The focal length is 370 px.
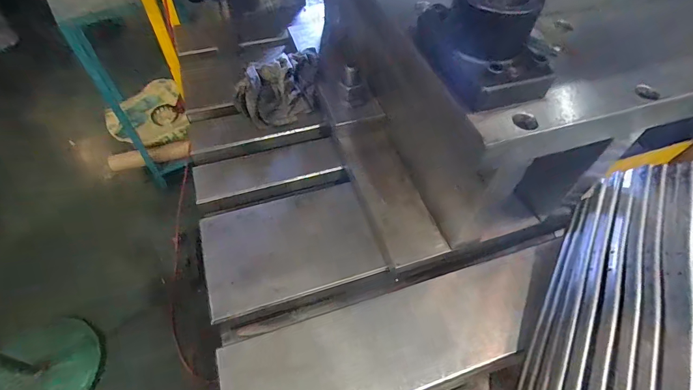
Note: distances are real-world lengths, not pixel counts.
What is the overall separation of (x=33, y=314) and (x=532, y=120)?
5.329ft

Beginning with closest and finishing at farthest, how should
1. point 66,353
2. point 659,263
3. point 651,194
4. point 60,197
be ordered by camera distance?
point 659,263 → point 651,194 → point 66,353 → point 60,197

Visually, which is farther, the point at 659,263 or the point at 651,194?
the point at 651,194

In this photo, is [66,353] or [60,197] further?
[60,197]

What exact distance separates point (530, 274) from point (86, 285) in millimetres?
1600

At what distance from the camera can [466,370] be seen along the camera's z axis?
1.338ft

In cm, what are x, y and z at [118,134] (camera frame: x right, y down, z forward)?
(-106.4, -28.4, 172.1)

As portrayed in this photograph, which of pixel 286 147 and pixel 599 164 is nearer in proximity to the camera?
pixel 599 164

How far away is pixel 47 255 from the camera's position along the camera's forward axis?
55.82 inches

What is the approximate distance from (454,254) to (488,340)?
0.10m

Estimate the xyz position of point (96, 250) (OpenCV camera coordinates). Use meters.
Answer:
(-1.050, 0.233, 1.549)

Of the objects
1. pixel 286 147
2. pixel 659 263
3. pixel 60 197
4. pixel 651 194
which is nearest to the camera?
pixel 659 263

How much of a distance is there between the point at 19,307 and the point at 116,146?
1.00 meters

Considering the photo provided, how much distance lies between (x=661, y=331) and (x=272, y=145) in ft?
1.71

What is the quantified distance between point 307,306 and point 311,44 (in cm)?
50.4

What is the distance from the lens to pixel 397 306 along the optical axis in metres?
0.45

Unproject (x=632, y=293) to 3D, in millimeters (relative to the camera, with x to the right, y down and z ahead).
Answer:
(265, 92, 343)

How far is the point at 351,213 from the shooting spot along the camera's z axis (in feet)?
1.73

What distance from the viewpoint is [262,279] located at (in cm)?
46.9

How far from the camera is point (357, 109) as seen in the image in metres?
0.57

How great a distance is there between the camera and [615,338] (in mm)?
328

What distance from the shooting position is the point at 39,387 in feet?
3.78

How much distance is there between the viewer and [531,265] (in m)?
0.50
